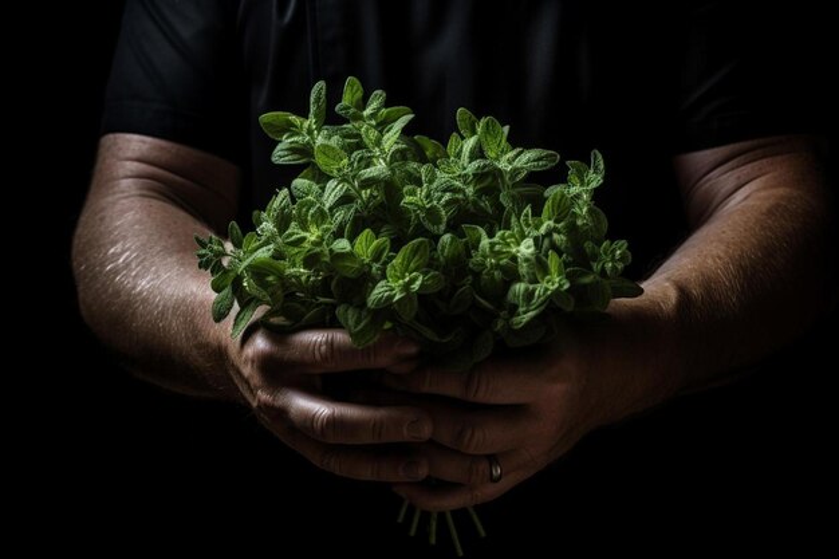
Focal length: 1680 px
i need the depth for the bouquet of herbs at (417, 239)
Roughly 105.8 cm.
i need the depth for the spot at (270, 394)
Roughly 119.1 cm.
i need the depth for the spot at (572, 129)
Roughly 148.1 cm.
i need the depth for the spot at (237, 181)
Roughly 157.2 cm.
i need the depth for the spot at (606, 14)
Roughly 148.0 cm.
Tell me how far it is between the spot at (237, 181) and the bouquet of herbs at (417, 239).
That's roughly 54.5 cm.
